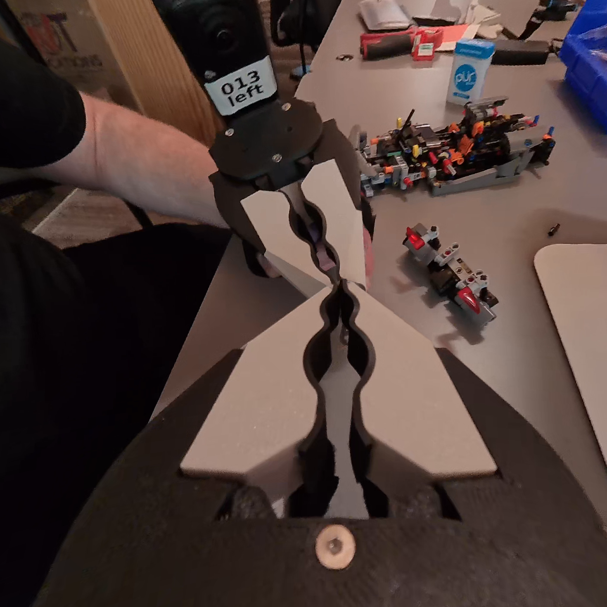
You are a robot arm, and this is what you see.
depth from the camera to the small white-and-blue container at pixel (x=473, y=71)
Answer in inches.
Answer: 17.7
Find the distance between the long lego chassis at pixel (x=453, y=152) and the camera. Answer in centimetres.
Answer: 37.6
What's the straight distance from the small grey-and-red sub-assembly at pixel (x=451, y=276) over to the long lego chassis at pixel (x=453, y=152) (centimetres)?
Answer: 19.6
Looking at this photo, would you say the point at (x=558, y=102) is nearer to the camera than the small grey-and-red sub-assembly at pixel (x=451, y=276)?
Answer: no
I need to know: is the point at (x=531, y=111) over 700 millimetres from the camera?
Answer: no
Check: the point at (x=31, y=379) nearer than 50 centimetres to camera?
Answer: yes
